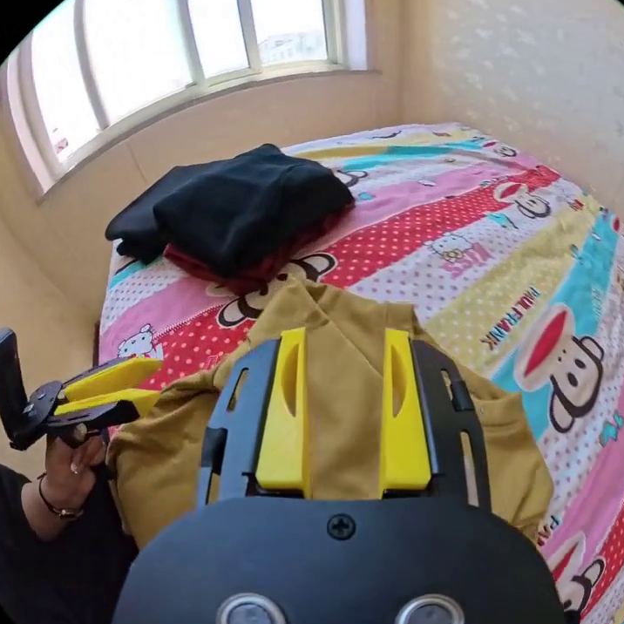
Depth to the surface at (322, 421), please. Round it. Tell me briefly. The surface at (322, 421) has a depth from the camera of 10 in.
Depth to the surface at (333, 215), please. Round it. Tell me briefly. The surface at (333, 215) has a depth from the camera of 20 in.
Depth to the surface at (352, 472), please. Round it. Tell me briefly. The surface at (352, 472) has a depth from the camera of 8 in.
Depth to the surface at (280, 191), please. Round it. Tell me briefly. The surface at (280, 191) has a depth from the camera of 17 in.
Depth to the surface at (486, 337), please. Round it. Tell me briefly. The surface at (486, 337) has a depth from the camera of 12 in.
